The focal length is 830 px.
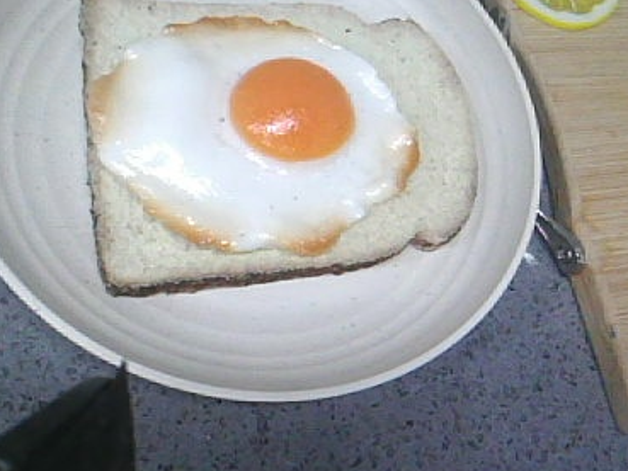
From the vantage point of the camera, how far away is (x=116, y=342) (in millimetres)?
251

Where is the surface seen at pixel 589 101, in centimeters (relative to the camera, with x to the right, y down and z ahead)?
(11.2, -5.5, 33.0)

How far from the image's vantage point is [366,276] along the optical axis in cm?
29.1

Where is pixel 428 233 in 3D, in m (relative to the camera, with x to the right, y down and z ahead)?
(0.040, -0.001, 0.290)

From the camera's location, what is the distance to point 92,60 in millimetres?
279

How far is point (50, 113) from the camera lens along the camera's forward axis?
290 mm

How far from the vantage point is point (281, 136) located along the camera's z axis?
277mm

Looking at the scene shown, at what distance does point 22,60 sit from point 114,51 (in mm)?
34

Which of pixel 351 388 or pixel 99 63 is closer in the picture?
pixel 351 388

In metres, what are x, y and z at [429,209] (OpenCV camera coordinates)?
(0.041, -0.009, 0.291)

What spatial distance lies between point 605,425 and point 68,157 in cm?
20.6

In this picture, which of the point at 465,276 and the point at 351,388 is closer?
the point at 351,388

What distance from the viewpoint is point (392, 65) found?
0.305 m

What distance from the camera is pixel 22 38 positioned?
0.959 feet

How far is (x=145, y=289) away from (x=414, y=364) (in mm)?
86

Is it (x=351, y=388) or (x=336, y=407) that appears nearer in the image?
(x=351, y=388)

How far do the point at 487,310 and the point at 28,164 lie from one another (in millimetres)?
155

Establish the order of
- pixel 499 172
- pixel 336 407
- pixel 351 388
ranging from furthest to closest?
pixel 499 172 > pixel 336 407 > pixel 351 388

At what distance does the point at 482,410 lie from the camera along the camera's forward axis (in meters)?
0.284

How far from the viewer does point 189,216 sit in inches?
10.39

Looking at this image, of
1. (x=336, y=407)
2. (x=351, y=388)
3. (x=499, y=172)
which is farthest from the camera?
(x=499, y=172)

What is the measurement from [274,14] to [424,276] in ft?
0.359

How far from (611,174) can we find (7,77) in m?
0.220
